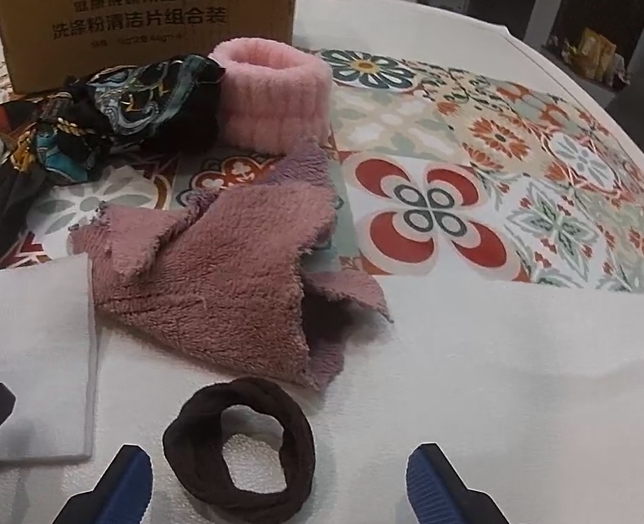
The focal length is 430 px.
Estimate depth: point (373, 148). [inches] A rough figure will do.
~10 inches
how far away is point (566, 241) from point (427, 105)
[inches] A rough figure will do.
~6 inches
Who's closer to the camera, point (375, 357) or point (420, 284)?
Point (375, 357)
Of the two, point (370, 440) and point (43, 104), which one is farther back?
Point (43, 104)
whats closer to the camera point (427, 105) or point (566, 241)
Point (566, 241)
